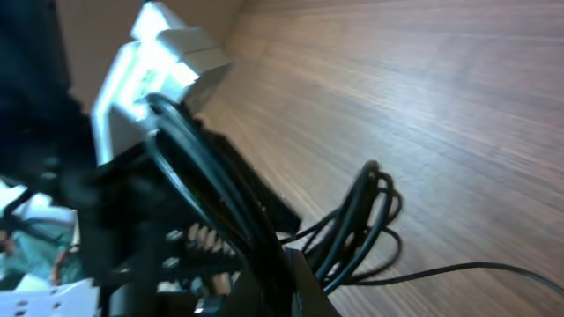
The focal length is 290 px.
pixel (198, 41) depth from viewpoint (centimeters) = 12.5
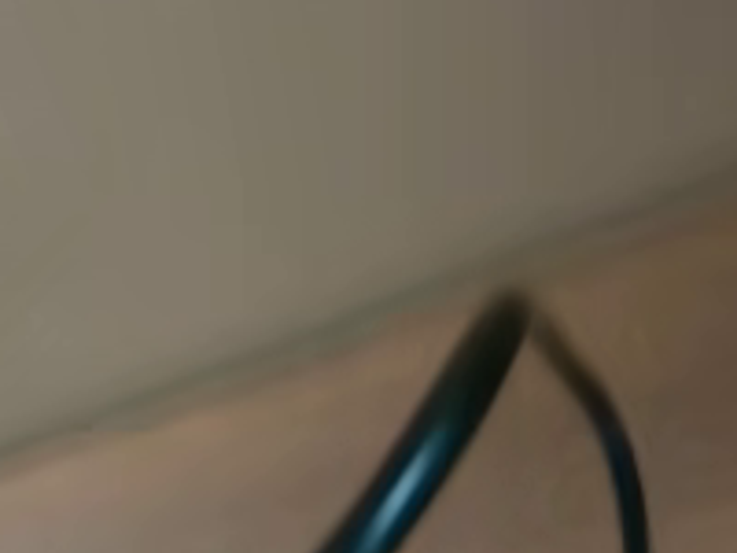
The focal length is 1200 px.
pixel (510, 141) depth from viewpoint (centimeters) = 54.0
